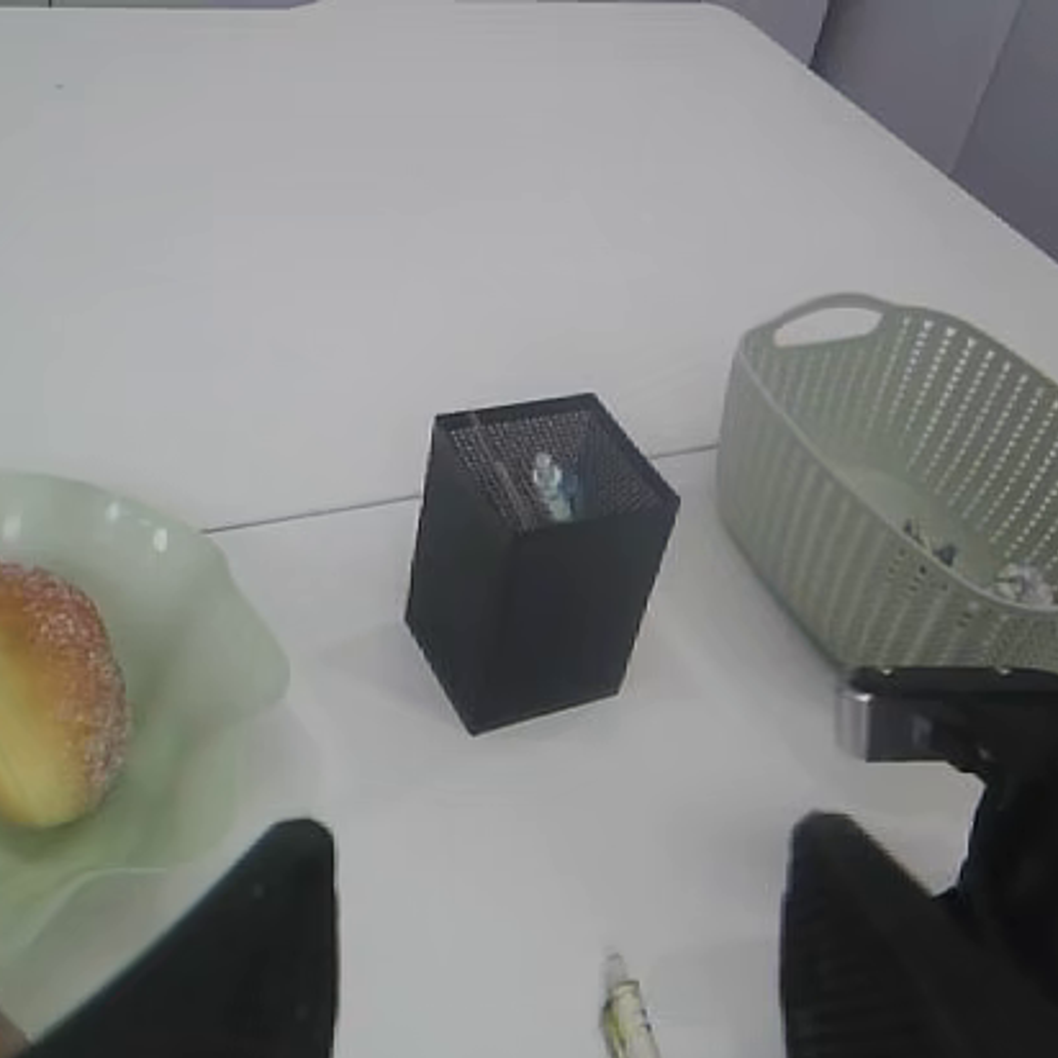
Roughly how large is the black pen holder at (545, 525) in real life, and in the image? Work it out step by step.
Real span ≈ 13.1 cm
Edges: (516, 721), (565, 399)
Apparent span = √((565 - 516)² + (721 - 399)²) = 326 px
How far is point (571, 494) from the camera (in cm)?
45.6
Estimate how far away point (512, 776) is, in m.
0.496
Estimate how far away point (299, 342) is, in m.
0.688
